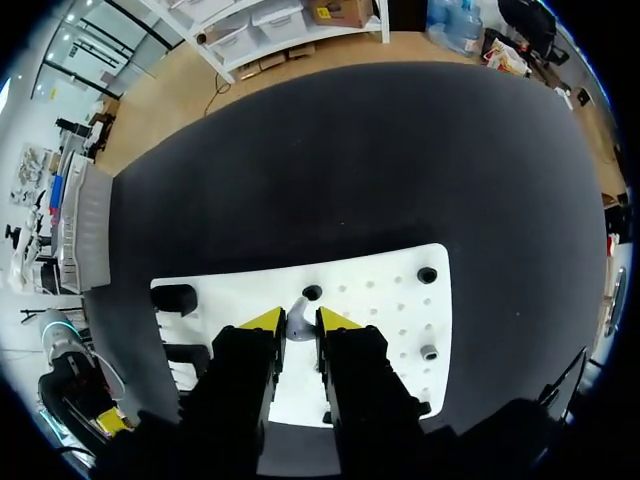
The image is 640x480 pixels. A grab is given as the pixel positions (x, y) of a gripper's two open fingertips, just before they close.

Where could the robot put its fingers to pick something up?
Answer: [[177, 273], [183, 320]]

